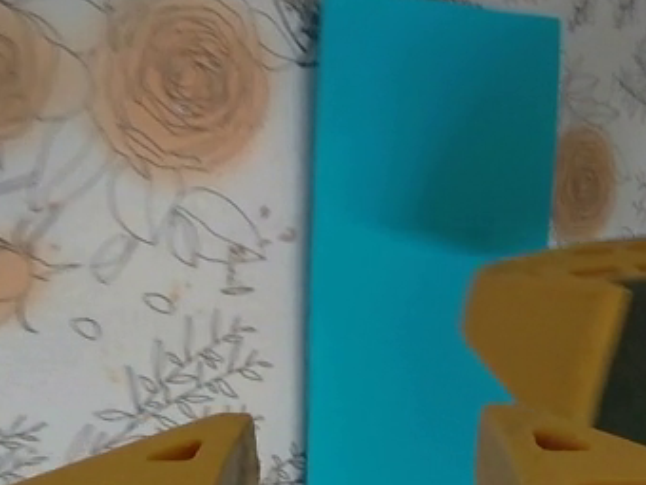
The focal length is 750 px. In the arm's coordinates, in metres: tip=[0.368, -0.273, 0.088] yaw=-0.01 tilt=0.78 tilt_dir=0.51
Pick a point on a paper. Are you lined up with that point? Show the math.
Paper: at (426, 185)
Spot straight below the gripper: (121, 317)
Offset right in the picture ~ 0.082 m
Offset up in the picture ~ 0.020 m
Picture right, in the arm's axes = (cos(yaw), sin(yaw)) = (cos(-0.01), sin(-0.01)) = (1.000, -0.010)
Picture up, in the arm's axes = (-sin(yaw), cos(yaw)) = (0.010, 1.000)
Move = offset right * picture right + offset up * picture up = 0.082 * (1.000, -0.010) + 0.020 * (0.010, 1.000) = (0.082, 0.019) m
New position = tip + move = (0.368, -0.273) + (0.082, 0.019) = (0.450, -0.254) m
Length of the move = sqrt(0.082**2 + 0.019**2) = 0.084 m
Lined up (within 0.02 m)? 0.084 >= 0.02, so no
